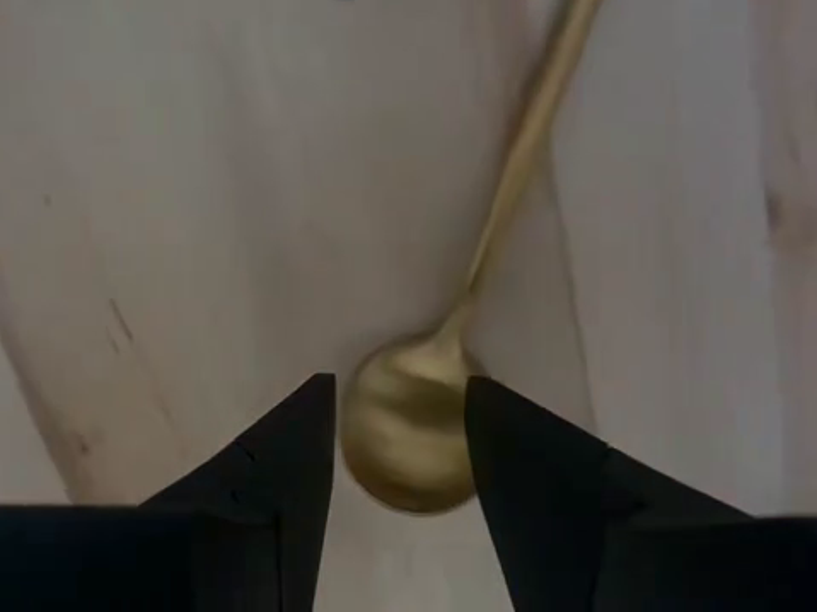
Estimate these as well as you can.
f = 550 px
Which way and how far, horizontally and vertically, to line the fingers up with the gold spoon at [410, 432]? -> 0.002 m right, 0.015 m down
